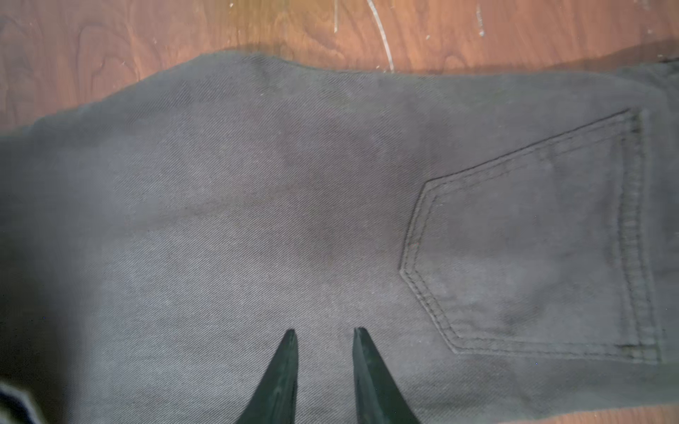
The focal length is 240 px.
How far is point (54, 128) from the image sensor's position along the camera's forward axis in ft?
0.62

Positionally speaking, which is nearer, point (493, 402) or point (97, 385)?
point (493, 402)

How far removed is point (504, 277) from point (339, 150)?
133 millimetres

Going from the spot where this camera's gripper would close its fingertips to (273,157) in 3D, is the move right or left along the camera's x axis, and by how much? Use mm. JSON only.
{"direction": "left", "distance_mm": 38}

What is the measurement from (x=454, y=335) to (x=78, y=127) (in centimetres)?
31.5

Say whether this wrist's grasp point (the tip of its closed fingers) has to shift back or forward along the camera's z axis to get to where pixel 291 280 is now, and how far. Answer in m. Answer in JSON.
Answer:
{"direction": "forward", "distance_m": 0.077}

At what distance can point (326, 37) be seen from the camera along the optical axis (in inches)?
7.11

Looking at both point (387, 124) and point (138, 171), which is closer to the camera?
point (387, 124)

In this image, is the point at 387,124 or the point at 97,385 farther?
the point at 97,385

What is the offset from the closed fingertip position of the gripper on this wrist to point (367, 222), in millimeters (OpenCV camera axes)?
(30, -40, 76)

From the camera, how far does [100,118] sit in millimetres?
188

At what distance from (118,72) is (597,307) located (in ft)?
1.19

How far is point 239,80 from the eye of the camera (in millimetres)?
174

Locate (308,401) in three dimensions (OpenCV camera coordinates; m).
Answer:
(-0.013, 0.129, 0.168)

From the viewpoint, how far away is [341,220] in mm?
172

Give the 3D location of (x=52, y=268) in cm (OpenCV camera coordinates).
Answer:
(-21.0, 4.4, 18.2)

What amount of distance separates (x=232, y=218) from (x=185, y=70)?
0.354 ft

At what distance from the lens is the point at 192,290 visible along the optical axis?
175mm

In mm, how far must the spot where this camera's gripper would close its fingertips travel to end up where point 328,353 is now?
87

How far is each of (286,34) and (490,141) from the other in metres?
0.16

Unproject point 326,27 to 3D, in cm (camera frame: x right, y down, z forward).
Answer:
(0.0, -12.7, 18.1)

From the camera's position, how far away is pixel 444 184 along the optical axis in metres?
0.15

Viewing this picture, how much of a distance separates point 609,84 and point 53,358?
399 millimetres

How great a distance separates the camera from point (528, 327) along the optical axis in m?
0.15

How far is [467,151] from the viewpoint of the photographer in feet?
0.48
